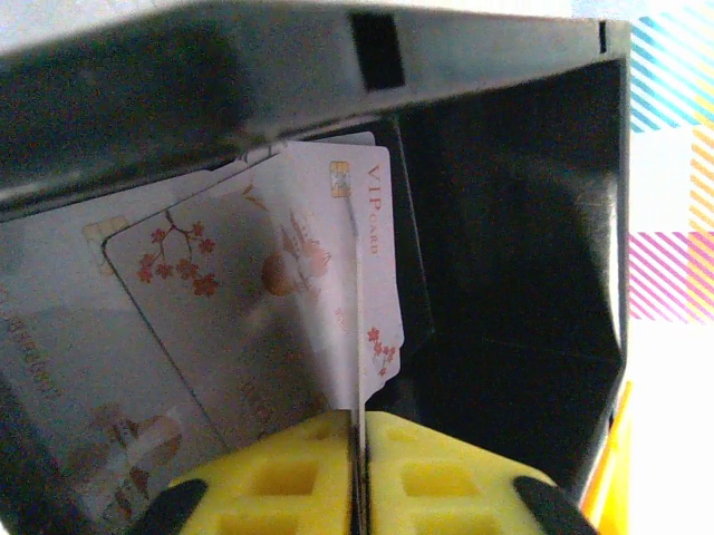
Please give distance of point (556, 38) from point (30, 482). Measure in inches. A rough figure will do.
Around 5in, point to point.
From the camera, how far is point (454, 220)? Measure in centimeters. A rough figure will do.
Estimated at 17cm.
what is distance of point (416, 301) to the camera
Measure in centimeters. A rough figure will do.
It's 18cm away.
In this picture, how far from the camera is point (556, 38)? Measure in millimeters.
That's 78mm.
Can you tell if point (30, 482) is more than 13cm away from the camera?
No
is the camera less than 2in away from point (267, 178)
No
